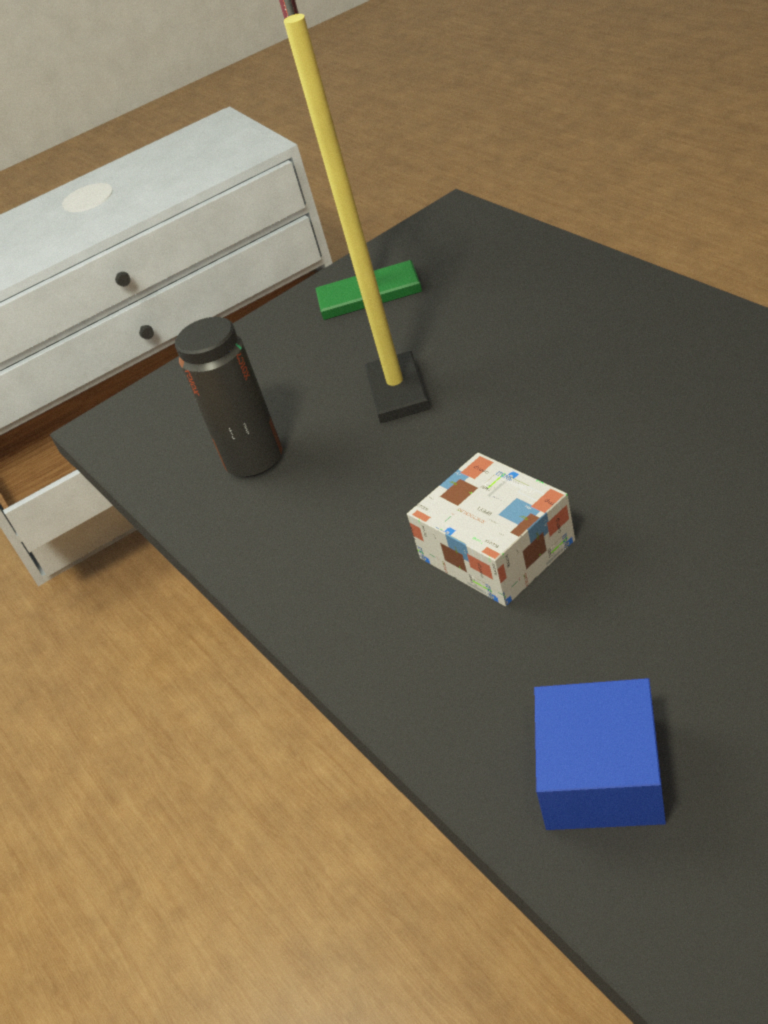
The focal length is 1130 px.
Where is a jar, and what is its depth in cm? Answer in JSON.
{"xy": [228, 396], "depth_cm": 103.9}
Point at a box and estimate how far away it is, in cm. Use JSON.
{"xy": [597, 755], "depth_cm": 73.8}
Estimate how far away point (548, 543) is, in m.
0.921
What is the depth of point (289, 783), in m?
1.832
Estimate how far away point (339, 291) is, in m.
1.296
